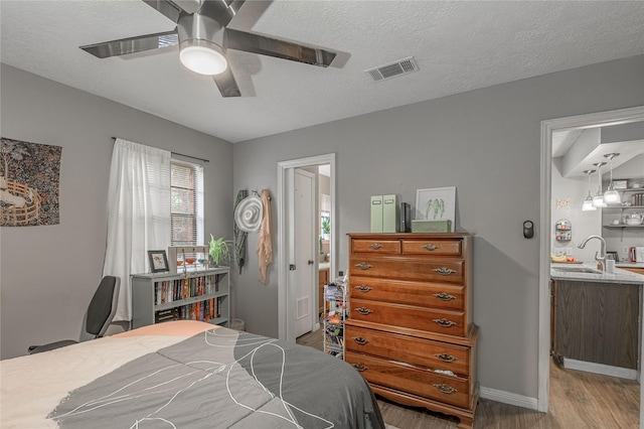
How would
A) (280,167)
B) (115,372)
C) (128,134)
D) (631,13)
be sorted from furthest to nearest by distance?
1. (280,167)
2. (128,134)
3. (631,13)
4. (115,372)

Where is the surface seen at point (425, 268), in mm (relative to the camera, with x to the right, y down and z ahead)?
(816, 426, 2436)

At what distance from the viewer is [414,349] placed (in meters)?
2.42

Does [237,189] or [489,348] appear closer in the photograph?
[489,348]

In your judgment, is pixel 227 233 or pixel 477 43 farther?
pixel 227 233

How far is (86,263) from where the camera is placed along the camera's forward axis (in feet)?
8.98

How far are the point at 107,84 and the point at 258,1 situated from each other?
5.77 feet

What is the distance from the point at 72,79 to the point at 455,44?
2980 millimetres

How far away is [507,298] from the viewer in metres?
2.58

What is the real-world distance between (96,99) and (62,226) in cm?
119

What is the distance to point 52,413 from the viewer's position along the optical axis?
1097mm

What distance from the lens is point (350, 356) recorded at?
2.71 meters

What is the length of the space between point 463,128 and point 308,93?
4.75 feet

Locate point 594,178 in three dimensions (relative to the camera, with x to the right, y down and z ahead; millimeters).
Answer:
(4796, -629, 5426)

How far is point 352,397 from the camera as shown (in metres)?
1.34

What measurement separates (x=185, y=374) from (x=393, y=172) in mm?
2490

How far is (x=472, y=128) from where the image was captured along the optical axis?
277cm

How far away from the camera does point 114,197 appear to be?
9.69 ft

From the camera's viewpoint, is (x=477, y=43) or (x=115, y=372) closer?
(x=115, y=372)

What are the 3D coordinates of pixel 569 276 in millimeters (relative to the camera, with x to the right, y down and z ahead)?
(2571, 644, 3205)

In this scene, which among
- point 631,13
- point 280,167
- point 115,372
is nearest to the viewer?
point 115,372

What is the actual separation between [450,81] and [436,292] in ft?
5.73

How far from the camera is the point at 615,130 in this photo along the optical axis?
11.7 feet
